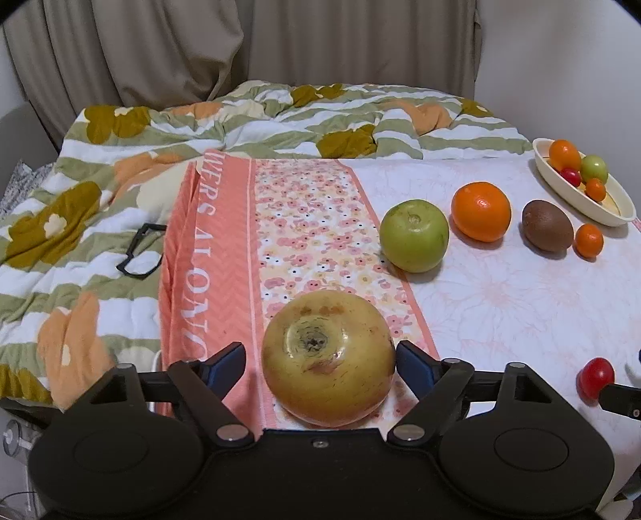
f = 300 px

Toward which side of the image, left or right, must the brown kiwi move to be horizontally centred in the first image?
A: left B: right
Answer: A
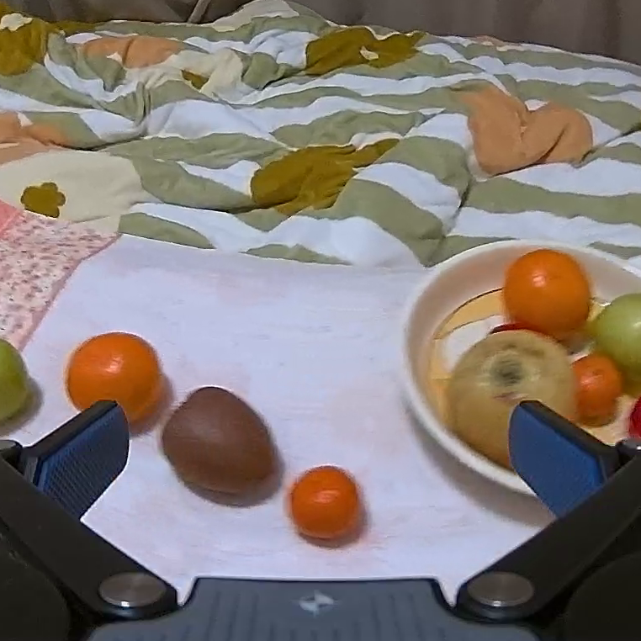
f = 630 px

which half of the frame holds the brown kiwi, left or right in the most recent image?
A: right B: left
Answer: B
